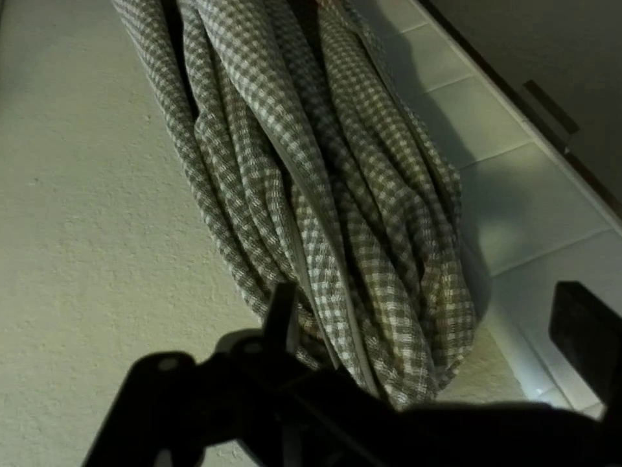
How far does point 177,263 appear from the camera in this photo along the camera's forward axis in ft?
1.50

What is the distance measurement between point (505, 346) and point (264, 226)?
0.640ft

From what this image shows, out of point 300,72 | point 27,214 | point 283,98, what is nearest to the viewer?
point 283,98

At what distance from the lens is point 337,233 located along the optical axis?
11.99 inches

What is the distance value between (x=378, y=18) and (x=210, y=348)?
1.443 ft

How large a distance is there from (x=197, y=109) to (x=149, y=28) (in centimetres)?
9.5

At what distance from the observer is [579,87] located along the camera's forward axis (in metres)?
0.56

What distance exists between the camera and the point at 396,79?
1.696 feet

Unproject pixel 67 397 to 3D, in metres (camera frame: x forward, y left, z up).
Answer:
(0.403, 0.200, -0.135)

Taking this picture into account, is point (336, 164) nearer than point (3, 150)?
Yes

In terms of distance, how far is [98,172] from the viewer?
0.56m

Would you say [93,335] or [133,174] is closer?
[93,335]

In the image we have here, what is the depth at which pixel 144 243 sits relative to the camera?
48.1cm

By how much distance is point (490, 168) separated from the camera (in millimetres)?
420

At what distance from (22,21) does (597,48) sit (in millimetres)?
866

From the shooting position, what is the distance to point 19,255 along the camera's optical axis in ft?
1.66

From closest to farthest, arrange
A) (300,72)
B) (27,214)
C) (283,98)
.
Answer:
(283,98) < (300,72) < (27,214)

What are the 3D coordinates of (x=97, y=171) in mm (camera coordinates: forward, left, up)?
(558, 243, 71)

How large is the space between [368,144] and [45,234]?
1.199 ft

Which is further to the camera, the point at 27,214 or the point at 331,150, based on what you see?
the point at 27,214

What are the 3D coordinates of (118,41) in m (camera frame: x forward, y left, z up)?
(0.713, 0.279, 0.279)

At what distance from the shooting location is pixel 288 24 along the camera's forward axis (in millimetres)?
422

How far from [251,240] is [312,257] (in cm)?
5.0
